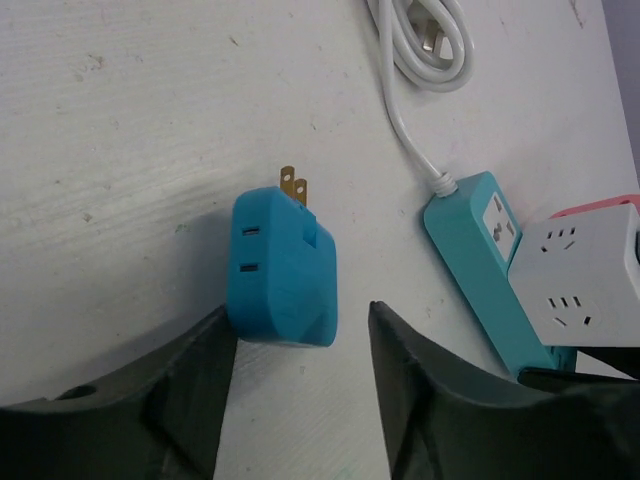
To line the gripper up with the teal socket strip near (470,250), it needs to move 93 millimeters to the right.
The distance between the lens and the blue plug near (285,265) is 134 millimeters.
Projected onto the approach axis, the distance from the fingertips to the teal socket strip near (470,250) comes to 68 millimeters.
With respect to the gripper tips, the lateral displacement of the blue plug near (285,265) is 6 millimeters to the left.
